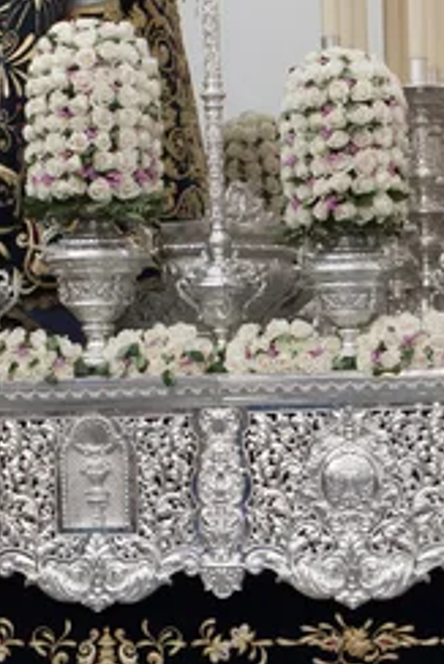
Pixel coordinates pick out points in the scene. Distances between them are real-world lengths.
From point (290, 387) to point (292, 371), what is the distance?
0.19 feet

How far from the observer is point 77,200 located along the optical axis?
11.2 metres

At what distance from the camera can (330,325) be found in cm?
1132

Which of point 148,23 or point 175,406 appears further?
point 148,23

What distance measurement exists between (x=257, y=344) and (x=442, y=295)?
251 centimetres

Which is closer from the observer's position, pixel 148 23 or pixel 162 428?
pixel 162 428

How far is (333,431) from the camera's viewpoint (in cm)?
1073

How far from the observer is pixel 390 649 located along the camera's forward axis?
10.7m

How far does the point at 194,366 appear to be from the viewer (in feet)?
35.7

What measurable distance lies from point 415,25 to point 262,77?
10.5 m

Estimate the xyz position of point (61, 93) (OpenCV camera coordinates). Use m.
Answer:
(-0.40, -0.60, 11.21)

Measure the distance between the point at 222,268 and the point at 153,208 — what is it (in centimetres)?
26

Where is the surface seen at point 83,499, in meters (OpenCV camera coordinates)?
(-0.34, 0.41, 10.98)

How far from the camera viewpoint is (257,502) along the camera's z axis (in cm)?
1077

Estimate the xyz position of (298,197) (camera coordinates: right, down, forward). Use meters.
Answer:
(0.19, -0.33, 11.12)

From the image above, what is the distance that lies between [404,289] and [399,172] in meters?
2.03

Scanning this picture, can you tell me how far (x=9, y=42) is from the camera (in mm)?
12692

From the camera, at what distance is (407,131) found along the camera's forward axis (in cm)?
1245

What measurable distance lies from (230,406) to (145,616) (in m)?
0.58

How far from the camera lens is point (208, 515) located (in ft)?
35.4
